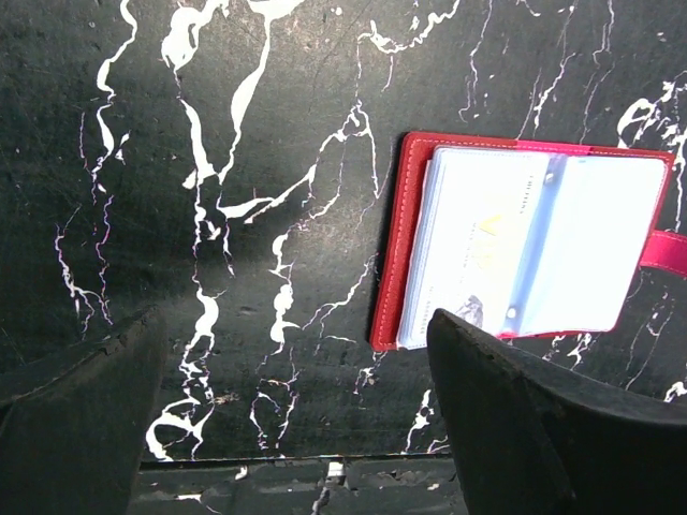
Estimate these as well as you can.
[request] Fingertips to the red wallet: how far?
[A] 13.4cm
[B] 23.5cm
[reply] [B]
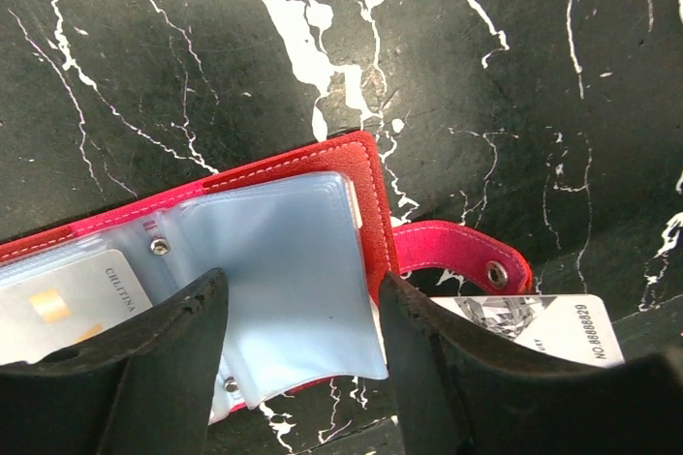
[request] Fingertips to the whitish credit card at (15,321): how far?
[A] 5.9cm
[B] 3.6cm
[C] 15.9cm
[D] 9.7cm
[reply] [D]
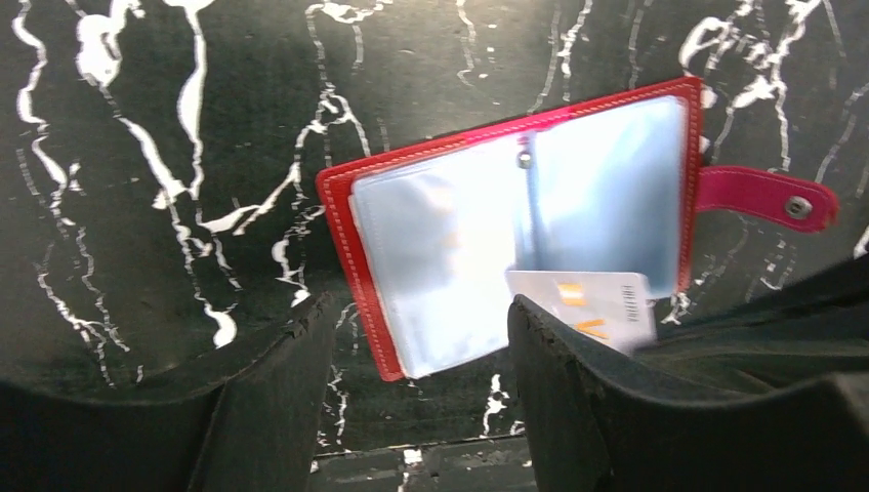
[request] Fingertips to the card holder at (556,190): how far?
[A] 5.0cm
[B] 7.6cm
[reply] [B]
